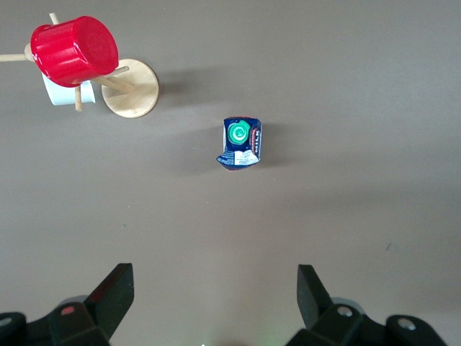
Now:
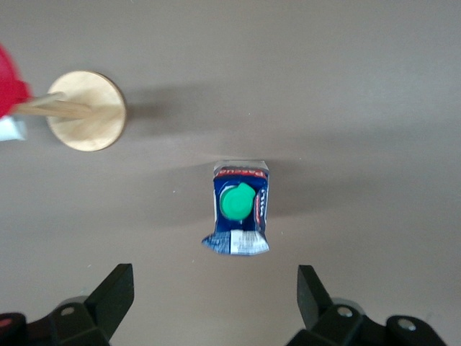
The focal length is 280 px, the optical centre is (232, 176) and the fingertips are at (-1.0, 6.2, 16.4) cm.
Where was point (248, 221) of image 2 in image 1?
[246, 144]
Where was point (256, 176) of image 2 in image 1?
[251, 118]
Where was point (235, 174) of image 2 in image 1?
[237, 117]
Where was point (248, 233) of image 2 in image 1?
[245, 152]
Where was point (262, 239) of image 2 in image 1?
[254, 155]
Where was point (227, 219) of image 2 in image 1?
[233, 143]
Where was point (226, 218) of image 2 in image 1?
[232, 143]
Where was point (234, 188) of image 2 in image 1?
[236, 123]
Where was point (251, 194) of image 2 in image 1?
[247, 127]
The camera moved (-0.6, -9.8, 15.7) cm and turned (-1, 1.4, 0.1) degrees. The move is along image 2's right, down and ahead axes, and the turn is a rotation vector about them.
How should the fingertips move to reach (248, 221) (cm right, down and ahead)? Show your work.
Same point in image 1: (246, 144)
Lens distortion: small
Without the rotation = (246, 144) rotated by (1, -1.4, -0.1) degrees = (239, 139)
Disparity in y = 139 - 221 = -82 px
Pixels from centre = 139 - 176 = -37 px
Depth = (focal length × move down - pixels from centre × move ahead) / disparity = (280 × (-9.8) - (-37) × 15.7) / (-82) = (-2744 - (-580.9)) / (-82) = -2163.1 / (-82) = 26.4 cm
Right of the camera = (x - centre x) × depth / focal length = (248 - 232) × 26.4 / 280 = 1.5 cm
Down from the camera = (y - centre y) × depth / focal length = (221 - 176) × 26.4 / 280 = 4.2 cm
From the fingertips = (right, down, depth) - fingertips = (1.5, 4.2, 26.4) - (-1.0, 6.2, 16.4) = (2.5, -2.0, 10.0) cm
Between the fingers? no
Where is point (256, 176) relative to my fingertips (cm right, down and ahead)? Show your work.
Same point in image 1: (251, 118)
Lens distortion: small
Without the rotation = (251, 118) rotated by (1, -1.4, -0.1) degrees = (244, 113)
Disparity in y = 113 - 176 = -63 px
Pixels from centre = 113 - 176 = -63 px
Depth = (focal length × move down - pixels from centre × move ahead) / disparity = (280 × (-9.8) - (-63) × 15.7) / (-63) = (-2744 - (-989.1)) / (-63) = -1754.9 / (-63) = 27.9 cm
Right of the camera = (x - centre x) × depth / focal length = (256 - 232) × 27.9 / 280 = 2.4 cm
Down from the camera = (y - centre y) × depth / focal length = (176 - 176) × 27.9 / 280 = 0.0 cm
From the fingertips = (right, down, depth) - fingertips = (2.4, 0.0, 27.9) - (-1.0, 6.2, 16.4) = (3.4, -6.2, 11.5) cm
Between the fingers? no
